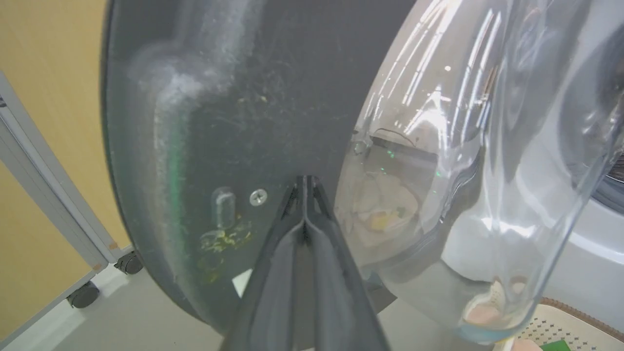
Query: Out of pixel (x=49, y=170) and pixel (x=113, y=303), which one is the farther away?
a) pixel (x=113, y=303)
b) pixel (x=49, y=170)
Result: a) pixel (x=113, y=303)
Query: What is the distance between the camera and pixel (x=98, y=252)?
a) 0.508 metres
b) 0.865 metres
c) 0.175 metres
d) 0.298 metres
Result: a) 0.508 metres
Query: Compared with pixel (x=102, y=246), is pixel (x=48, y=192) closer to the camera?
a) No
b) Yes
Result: b) Yes
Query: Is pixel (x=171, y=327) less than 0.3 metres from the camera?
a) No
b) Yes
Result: a) No
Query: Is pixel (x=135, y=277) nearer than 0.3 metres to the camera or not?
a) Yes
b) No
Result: b) No
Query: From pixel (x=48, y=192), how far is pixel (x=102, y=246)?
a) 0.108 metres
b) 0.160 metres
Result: b) 0.160 metres
